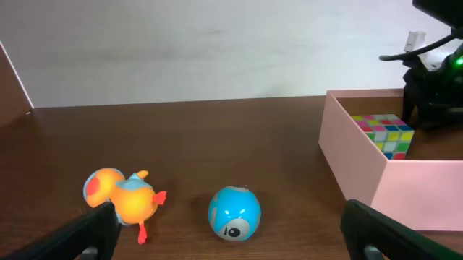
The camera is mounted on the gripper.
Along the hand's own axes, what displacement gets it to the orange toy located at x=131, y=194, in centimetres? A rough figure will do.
12 cm left, 12 cm down and 14 cm forward.
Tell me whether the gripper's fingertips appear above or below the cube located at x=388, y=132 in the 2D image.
Below.
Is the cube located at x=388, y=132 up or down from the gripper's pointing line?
Down.
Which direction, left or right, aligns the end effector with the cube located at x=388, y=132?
Right.
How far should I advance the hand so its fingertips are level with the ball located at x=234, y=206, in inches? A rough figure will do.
About 4 in.
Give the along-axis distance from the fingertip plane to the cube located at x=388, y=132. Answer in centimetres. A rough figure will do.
About 24 cm.
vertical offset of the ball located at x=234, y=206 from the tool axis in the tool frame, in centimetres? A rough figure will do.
11 cm down.
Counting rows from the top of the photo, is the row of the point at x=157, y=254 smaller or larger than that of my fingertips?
Larger.
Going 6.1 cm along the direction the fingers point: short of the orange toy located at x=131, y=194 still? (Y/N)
Y.
